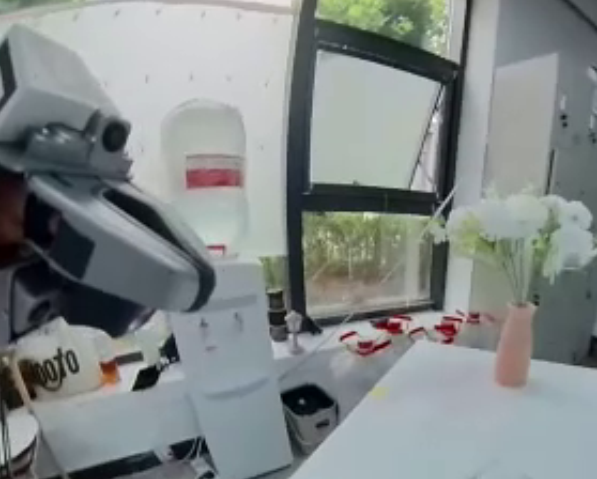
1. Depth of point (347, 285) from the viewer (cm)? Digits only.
196.1
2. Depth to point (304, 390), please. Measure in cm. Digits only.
144.2
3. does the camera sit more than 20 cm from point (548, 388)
yes
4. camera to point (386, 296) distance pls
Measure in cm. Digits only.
205.5
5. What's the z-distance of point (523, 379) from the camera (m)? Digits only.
0.373
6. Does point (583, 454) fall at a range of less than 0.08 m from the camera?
no
